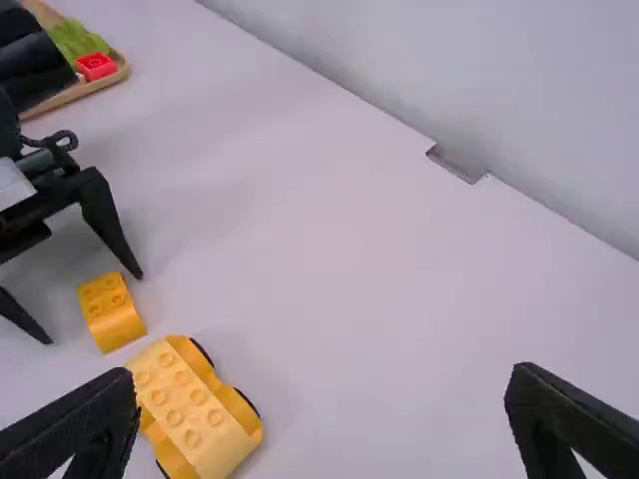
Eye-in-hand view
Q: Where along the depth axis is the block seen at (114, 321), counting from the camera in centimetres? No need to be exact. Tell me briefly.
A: 27 cm.
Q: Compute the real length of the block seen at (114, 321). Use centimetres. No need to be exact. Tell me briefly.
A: About 5 cm.
